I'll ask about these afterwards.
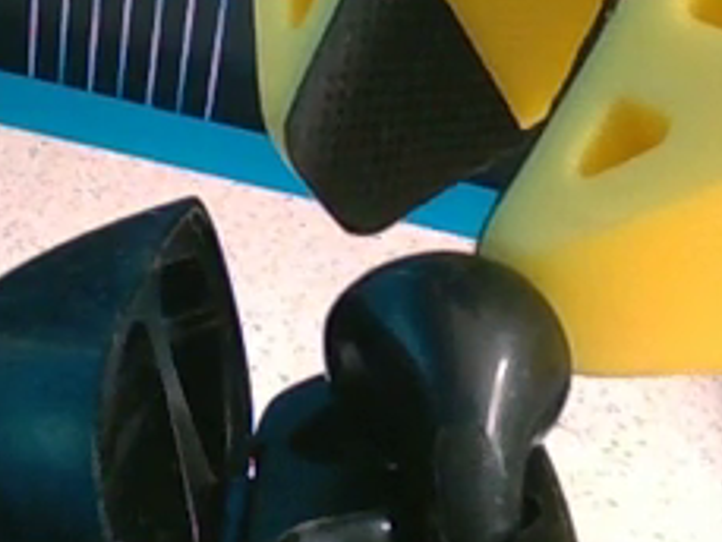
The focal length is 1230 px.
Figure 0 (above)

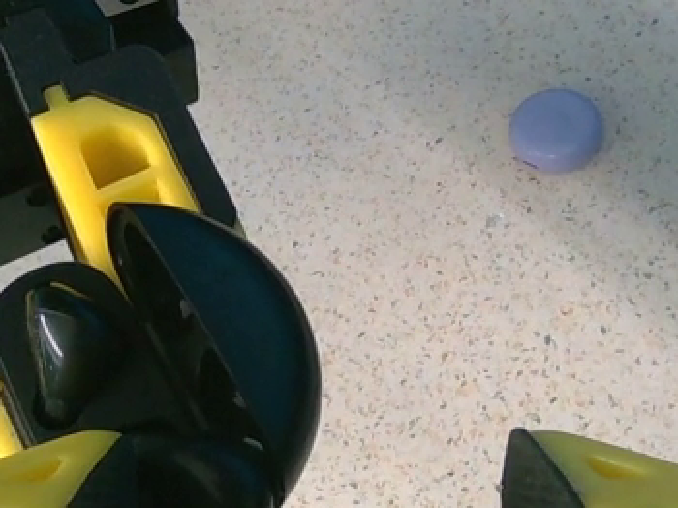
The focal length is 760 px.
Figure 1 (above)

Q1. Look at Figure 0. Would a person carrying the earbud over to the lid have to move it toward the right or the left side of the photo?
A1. Left

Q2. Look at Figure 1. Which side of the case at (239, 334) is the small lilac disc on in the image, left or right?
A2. Right

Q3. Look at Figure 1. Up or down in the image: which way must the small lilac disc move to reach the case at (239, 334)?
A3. Down

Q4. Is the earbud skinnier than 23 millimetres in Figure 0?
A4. Yes

